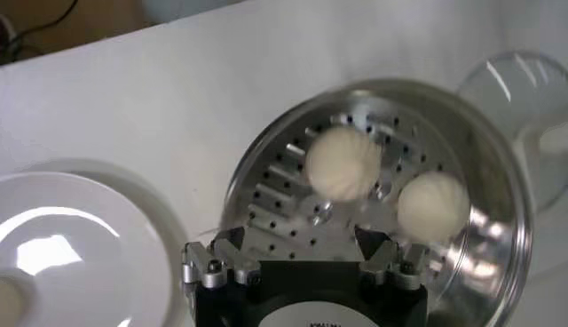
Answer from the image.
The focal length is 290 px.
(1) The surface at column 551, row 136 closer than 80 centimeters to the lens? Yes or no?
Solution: yes
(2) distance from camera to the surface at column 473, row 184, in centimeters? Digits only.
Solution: 32.8
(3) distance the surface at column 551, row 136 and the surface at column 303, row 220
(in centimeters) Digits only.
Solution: 42.9
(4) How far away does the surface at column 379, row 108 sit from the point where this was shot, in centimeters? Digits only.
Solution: 31.3
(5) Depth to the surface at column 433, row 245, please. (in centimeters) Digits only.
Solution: 34.4
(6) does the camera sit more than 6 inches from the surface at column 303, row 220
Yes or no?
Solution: yes
